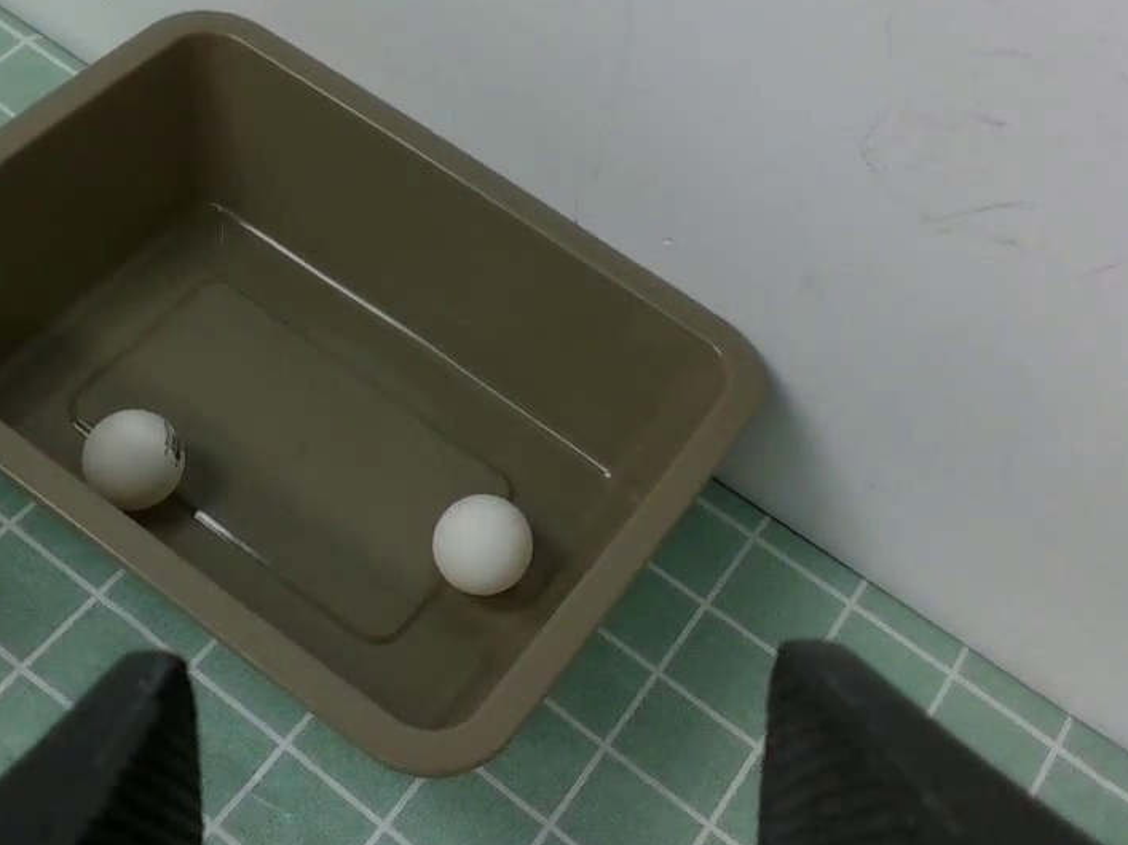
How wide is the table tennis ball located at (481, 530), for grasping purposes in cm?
Approximately 3.9 cm.

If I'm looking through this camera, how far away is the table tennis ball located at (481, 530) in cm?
Approximately 56.6 cm.

